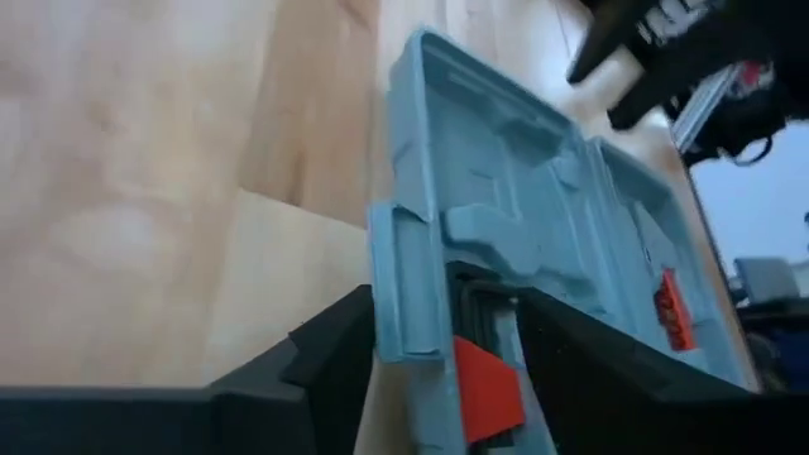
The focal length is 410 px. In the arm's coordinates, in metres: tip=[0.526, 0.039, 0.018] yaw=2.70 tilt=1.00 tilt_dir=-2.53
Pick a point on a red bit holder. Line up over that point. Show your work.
Red bit holder: pixel (670, 305)
Spot straight below the gripper: (445, 302)
Gap right in the picture ≈ 0.212 m
Gap up in the picture ≈ 0.041 m
Picture right, in the arm's axes = (cos(yaw), sin(yaw)) = (cos(2.70), sin(2.70)) = (-0.904, 0.427)
Picture up, in the arm's axes = (-sin(yaw), cos(yaw)) = (-0.427, -0.904)
Move = gap right × picture right + gap up × picture up = 0.212 × (-0.904, 0.427) + 0.041 × (-0.427, -0.904) = (-0.209, 0.053) m
New position = tip + move = (0.526, 0.039) + (-0.209, 0.053) = (0.317, 0.092) m
Distance to move = √((-0.209)² + 0.053²) = 0.216 m
Lined up before moving (within 0.02 m)? 0.216 ≥ 0.02, so no
